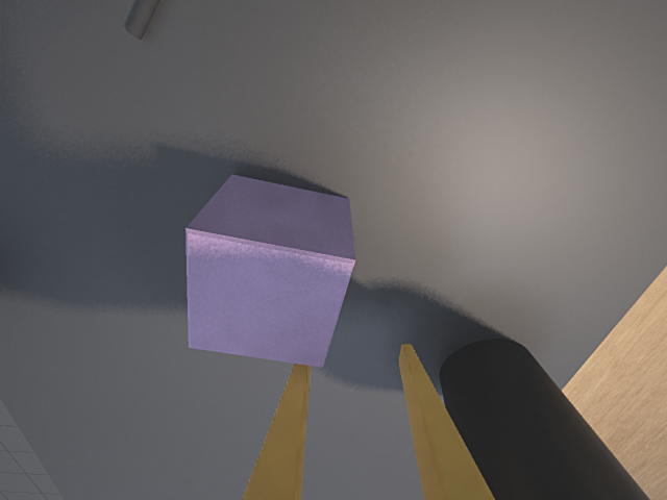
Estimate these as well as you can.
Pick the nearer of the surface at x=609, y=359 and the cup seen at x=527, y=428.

the cup seen at x=527, y=428

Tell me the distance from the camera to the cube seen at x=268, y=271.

8.6 cm

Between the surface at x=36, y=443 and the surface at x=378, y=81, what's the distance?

30.1 cm

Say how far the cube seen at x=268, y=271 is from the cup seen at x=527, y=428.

11.3 cm

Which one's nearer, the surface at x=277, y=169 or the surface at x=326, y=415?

the surface at x=277, y=169

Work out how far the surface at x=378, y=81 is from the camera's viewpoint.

10.1 cm

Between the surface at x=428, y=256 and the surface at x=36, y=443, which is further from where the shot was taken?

the surface at x=36, y=443

